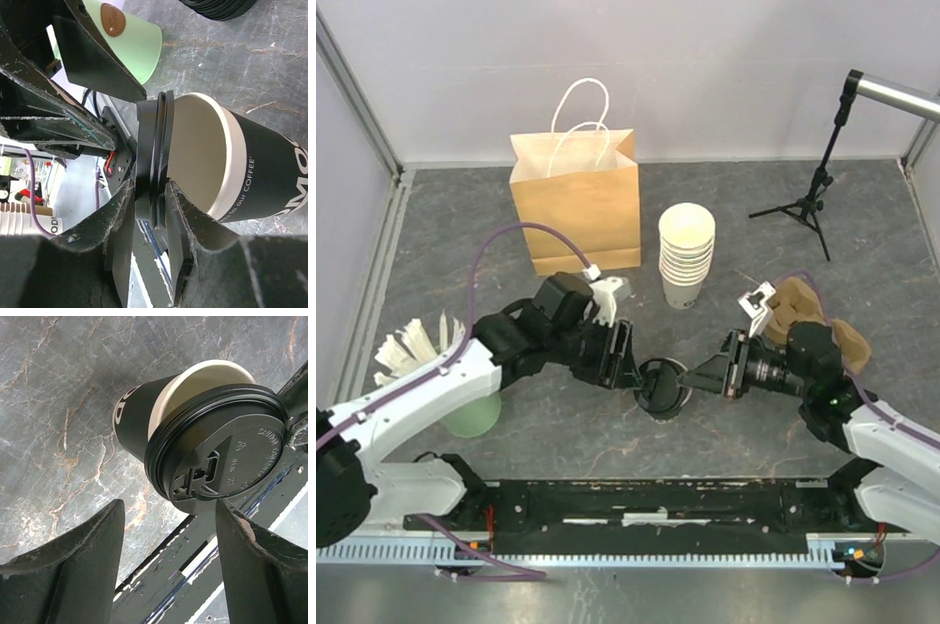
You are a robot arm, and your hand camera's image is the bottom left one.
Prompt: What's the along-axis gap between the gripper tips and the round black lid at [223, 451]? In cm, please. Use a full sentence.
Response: Looking down the gripper's axis, the fingertips are behind the round black lid at [223, 451] by 2.1 cm.

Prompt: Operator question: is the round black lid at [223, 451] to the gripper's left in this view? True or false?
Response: false

